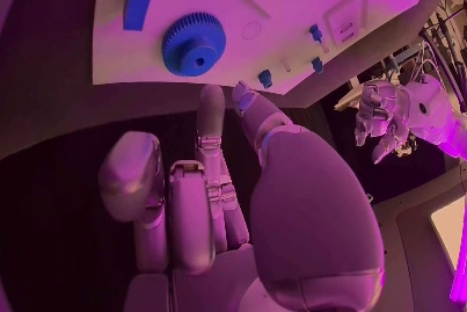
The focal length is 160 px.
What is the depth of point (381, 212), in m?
1.921
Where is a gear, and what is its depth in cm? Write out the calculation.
Pixel: (194, 42)
Edge pixels: (193, 13), (193, 75)
Size in pixels = 75 − 13 = 62 px
Real size ≈ 4.5 cm
Depth = focal length × real size / size in pixels = 160 × 4.5 / 62 = 11.6 cm
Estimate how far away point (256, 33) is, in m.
0.151
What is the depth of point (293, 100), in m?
0.495
